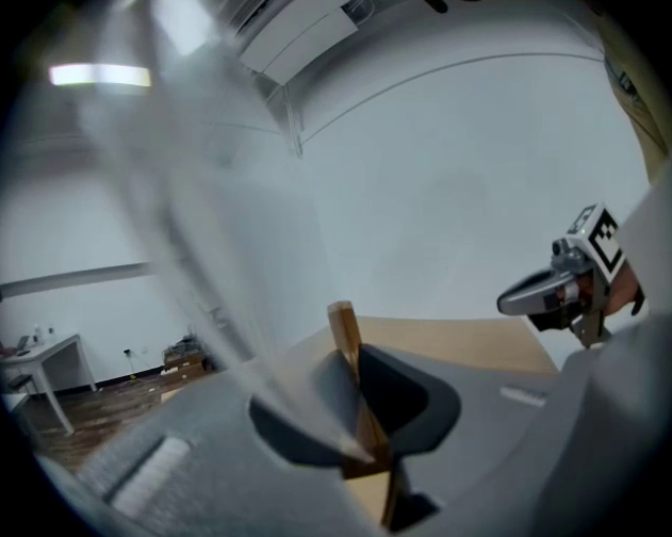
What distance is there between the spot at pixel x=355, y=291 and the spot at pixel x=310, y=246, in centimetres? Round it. The distance is about 47 centimetres.
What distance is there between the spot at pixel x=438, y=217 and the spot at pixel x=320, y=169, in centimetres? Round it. The distance is about 83 centimetres.
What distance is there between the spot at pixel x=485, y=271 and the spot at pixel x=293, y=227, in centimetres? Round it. The distance is about 126 centimetres.
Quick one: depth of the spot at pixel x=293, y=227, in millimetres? 1256 millimetres.
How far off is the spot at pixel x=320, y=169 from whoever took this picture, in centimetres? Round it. 102 centimetres, roughly.
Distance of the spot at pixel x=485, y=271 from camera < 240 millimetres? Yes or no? no
